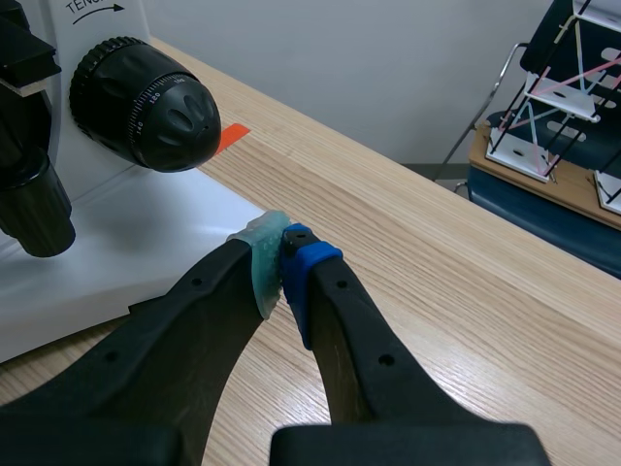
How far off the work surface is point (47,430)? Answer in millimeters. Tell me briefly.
Its height is 187 mm.
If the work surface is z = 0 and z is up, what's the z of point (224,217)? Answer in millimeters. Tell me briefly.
It's 52 mm up.
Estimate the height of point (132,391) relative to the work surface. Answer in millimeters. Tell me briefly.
It's 175 mm up.
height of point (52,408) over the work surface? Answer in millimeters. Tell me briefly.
Its height is 179 mm.
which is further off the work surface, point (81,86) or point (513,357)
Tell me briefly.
It's point (81,86).
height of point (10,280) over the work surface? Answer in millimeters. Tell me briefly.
It's 62 mm up.
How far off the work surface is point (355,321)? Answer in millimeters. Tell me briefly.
Its height is 175 mm.
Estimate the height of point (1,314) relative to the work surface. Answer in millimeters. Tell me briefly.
Its height is 53 mm.
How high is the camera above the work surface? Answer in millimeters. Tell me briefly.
The camera is at 244 mm.
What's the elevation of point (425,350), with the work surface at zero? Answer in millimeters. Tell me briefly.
Its height is 0 mm.
